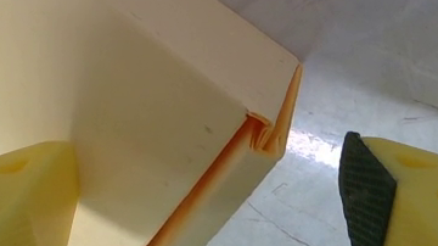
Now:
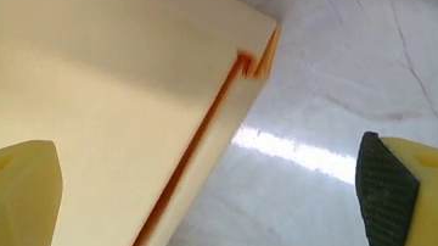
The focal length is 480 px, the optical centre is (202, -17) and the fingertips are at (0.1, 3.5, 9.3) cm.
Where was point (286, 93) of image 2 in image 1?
[375, 96]
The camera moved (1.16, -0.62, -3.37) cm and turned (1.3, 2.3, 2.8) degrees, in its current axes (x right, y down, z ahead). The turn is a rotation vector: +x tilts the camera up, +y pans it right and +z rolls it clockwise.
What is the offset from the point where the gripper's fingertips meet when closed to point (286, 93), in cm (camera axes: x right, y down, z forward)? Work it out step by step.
Match in image 1: (375, 96)
Lens distortion: small
Corrected for the turn = (375, 96) rotated by (-1.3, -2.3, -2.8) degrees = (360, 98)
Shift in x = 360 - 286 = 74 px
Pixels from centre = 360 - 202 = 158 px
Depth = (focal length * move right - pixels from centre * move ahead) / shift = (480 * 1.16 - 158 * (-3.37)) / 74 = (556.8 - (-532.46)) / 74 = 1089.26 / 74 = 14.7 cm
Right of the camera = (x - centre x) * depth / focal length = (286 - 202) * 14.7 / 480 = 2.6 cm
Down from the camera = (y - centre y) * depth / focal length = (93 - (-17)) * 14.7 / 480 = 3.4 cm
From the fingertips = (right, down, depth) - fingertips = (2.6, 3.4, 14.7) - (0.1, 3.5, 9.3) = (2.5, -0.1, 5.4) cm
If I closed now, would that point be between the fingertips? no
